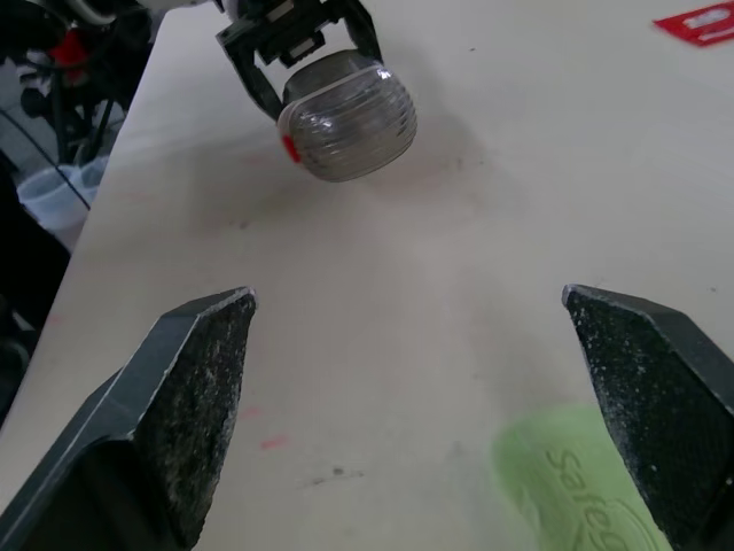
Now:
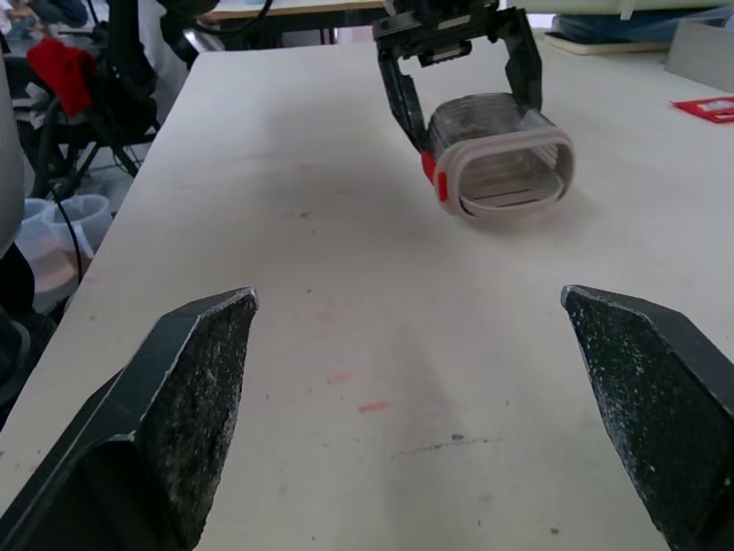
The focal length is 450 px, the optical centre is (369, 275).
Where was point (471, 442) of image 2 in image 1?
[349, 477]
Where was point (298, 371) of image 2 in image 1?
hidden
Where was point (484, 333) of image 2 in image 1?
[385, 356]
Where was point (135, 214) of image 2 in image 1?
[98, 234]
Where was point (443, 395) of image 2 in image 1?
[334, 427]
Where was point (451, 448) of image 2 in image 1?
[332, 483]
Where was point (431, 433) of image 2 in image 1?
[317, 467]
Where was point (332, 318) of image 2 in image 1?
[252, 347]
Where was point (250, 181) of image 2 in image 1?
[201, 183]
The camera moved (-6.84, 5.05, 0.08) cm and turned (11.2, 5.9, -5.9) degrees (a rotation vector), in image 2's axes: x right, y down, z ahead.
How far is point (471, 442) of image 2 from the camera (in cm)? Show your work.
In image 1: (349, 477)
Lens distortion: small
Corrected for the turn = (349, 477) rotated by (-11.2, -5.9, 5.9) degrees = (268, 592)
Disparity in x = 268 − 471 = -203 px
Pixels from centre = 268 − 369 = -101 px
Depth = (focal length × move right − pixels from centre × move ahead) / disparity = (450 × (-6.84) − (-101) × 0.08) / (-203) = (-3078 − (-8.08)) / (-203) = -3069.92 / (-203) = 15.1 cm
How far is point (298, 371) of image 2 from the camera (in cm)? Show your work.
In image 1: hidden, so can't triangulate
Estimated depth ≈ 17.9 cm
